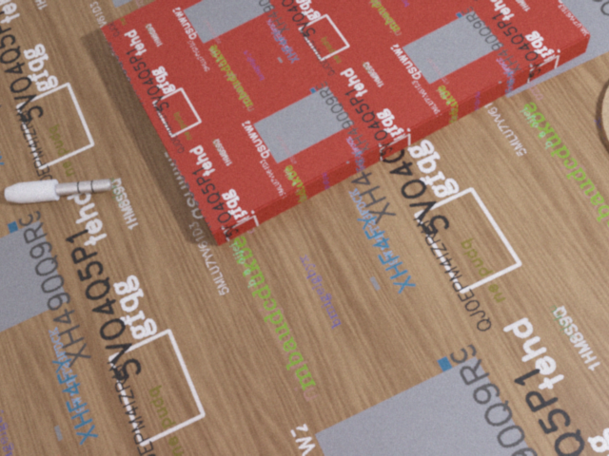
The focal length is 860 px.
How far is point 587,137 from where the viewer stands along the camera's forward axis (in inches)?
17.39

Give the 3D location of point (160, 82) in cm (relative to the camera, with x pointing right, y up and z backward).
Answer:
(-7.8, 7.9, -46.7)

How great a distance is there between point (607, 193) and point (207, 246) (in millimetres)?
200

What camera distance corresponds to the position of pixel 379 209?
43.7cm

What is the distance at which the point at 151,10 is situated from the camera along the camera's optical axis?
48.9cm

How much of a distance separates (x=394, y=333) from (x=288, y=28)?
17.9 centimetres

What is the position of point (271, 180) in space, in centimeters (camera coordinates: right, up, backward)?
(-1.6, 2.4, -43.3)

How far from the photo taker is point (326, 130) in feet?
1.450

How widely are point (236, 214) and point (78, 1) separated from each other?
0.621 ft

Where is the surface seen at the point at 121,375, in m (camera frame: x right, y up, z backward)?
(-0.088, -0.071, -0.413)

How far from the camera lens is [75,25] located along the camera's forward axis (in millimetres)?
510

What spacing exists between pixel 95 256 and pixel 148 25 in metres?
0.138

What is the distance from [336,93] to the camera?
17.76 inches

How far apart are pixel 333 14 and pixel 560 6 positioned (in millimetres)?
120

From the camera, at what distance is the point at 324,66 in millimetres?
459

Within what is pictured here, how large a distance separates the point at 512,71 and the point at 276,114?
0.403ft

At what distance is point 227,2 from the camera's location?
48.5cm

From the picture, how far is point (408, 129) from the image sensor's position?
438 millimetres
